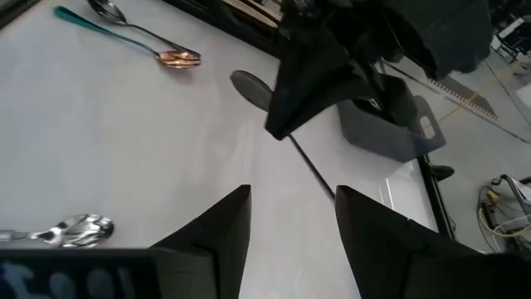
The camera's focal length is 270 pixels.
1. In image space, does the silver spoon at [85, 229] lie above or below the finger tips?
below
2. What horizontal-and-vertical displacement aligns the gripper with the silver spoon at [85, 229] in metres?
left 0.172 m, down 0.091 m
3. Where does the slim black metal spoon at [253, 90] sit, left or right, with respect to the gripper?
left
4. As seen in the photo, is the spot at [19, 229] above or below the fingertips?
below
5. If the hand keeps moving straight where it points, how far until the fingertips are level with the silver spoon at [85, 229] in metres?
0.098 m
